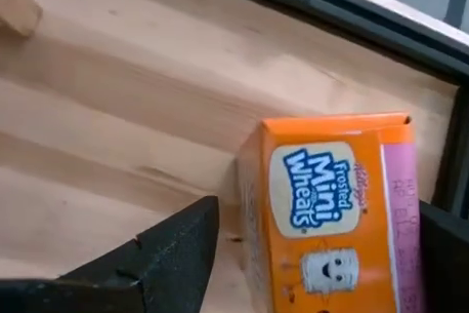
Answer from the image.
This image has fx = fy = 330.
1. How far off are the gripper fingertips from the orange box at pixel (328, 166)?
3.4 centimetres
